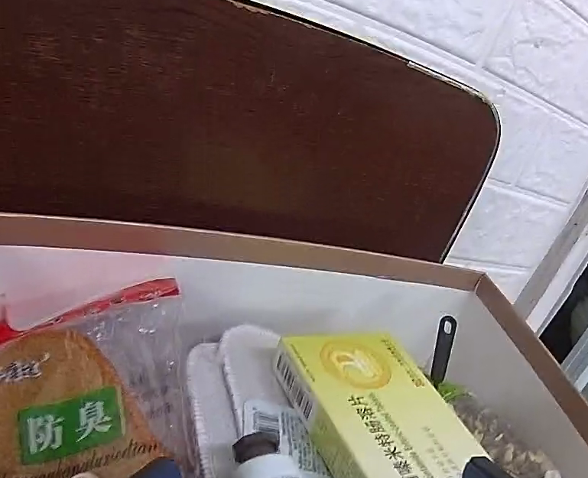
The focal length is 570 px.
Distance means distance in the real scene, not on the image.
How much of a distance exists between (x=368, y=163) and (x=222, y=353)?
4.84 inches

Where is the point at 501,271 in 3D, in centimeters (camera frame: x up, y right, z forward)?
(-2.6, 18.6, 48.8)

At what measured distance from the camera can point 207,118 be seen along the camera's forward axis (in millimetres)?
248

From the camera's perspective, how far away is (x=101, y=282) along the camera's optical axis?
0.801 ft

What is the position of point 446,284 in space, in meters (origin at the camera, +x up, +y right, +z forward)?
(-0.026, 0.094, 0.341)

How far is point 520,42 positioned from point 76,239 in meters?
0.30

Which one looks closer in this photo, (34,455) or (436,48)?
(34,455)

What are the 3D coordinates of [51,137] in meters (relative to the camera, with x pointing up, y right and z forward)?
(0.045, -0.101, 0.222)

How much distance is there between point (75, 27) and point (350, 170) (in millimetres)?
155

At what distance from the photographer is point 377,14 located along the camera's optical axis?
30.1 cm

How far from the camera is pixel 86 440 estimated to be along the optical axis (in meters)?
0.17

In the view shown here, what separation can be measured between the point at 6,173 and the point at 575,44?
1.256 ft

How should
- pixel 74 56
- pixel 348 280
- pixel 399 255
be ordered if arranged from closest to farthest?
pixel 74 56
pixel 348 280
pixel 399 255

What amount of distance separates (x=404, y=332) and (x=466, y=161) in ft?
0.37

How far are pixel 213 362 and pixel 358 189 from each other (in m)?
0.12

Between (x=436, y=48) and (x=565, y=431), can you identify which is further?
(x=436, y=48)

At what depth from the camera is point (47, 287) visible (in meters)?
0.23

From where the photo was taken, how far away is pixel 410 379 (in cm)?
26.0

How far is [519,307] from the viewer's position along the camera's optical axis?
526 millimetres

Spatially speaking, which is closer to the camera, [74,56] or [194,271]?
[74,56]

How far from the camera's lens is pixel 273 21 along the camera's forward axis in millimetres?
236

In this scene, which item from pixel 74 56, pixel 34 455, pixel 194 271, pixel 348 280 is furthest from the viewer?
pixel 348 280

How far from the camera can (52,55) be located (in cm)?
20.5
